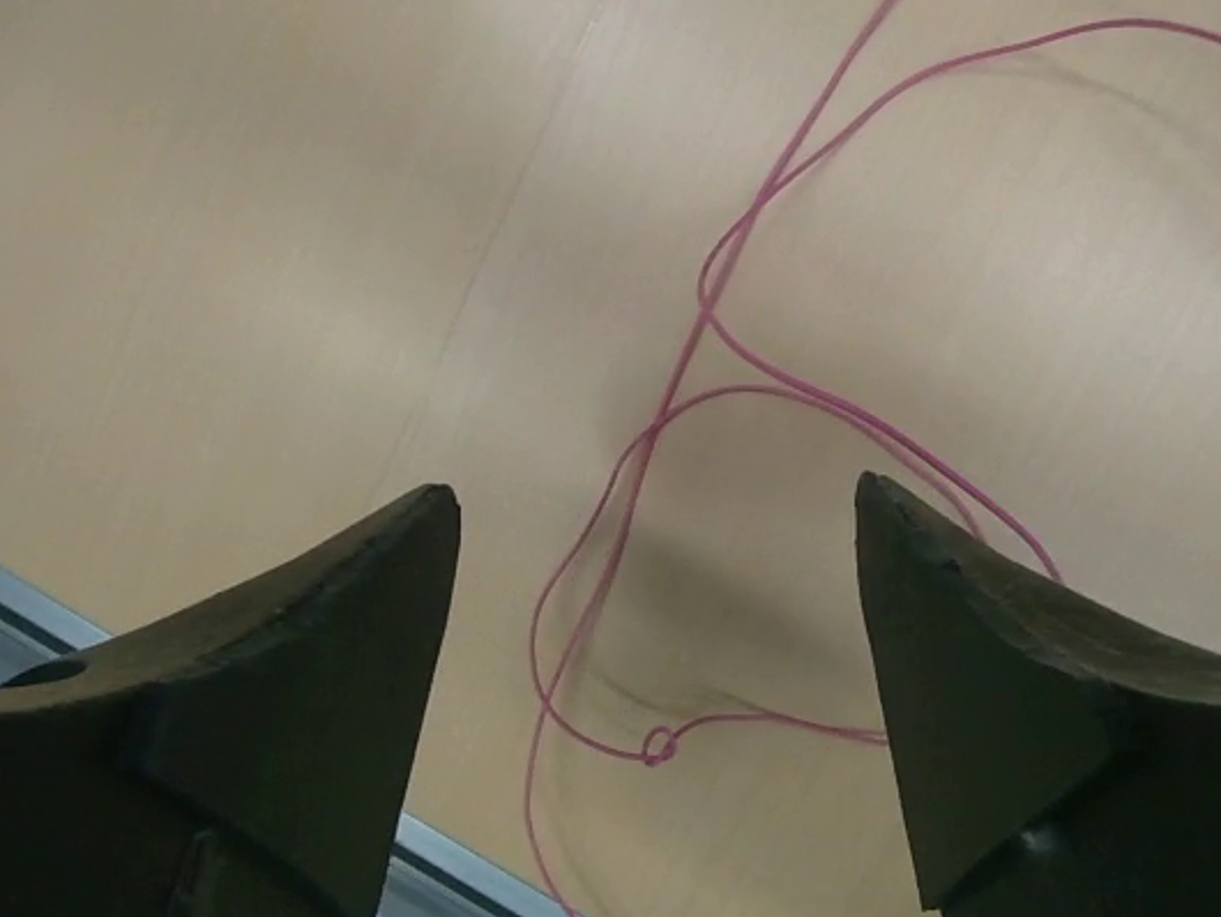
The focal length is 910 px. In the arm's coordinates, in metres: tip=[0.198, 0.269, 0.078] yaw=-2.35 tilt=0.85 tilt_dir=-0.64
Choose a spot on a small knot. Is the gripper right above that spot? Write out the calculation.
Small knot: at (653, 756)
Going straight down, the gripper lands at: (703, 461)
Offset right in the picture ~ -0.012 m
Offset up in the picture ~ -0.070 m
Picture right, in the arm's axes = (cos(yaw), sin(yaw)) = (cos(-2.35), sin(-2.35)) = (-0.703, -0.711)
Picture up, in the arm's axes = (-sin(yaw), cos(yaw)) = (0.711, -0.703)
Move = offset right * picture right + offset up * picture up = -0.012 * (-0.703, -0.711) + (-0.070) * (0.711, -0.703) = (-0.041, 0.058) m
Goal = tip + move = (0.198, 0.269) + (-0.041, 0.058) = (0.157, 0.327) m
Distance to move = sqrt((-0.041)**2 + 0.058**2) = 0.071 m
Lined up (within 0.02 m)? 0.071 >= 0.02, so no
